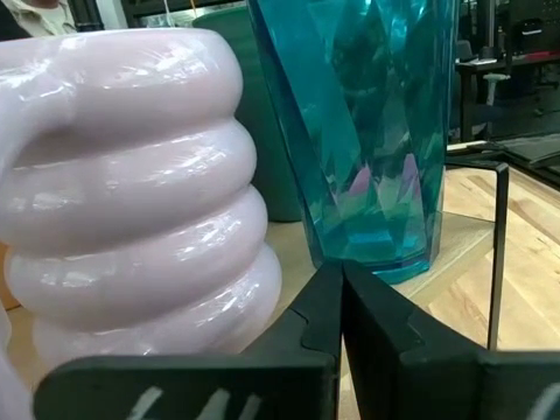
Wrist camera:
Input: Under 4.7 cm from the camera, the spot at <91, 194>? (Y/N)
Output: N.
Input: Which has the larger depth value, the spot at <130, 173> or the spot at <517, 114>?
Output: The spot at <517, 114>.
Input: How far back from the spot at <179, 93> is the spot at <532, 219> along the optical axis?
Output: Approximately 38.4 cm.
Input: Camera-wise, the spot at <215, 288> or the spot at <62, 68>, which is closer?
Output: The spot at <62, 68>.
